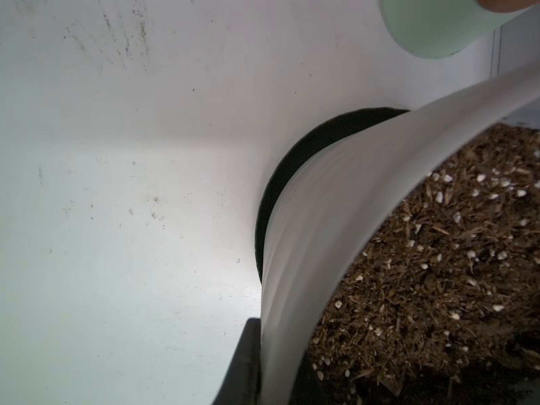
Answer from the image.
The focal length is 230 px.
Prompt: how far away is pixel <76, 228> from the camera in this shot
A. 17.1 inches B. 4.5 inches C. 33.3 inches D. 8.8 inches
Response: D

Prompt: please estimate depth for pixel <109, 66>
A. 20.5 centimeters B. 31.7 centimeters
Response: A

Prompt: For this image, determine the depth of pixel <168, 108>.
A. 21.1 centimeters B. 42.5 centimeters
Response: A

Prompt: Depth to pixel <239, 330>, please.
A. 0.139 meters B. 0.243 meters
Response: B

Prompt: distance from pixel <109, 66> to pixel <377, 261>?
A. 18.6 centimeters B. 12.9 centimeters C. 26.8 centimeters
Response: C

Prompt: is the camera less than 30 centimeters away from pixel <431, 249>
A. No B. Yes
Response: B

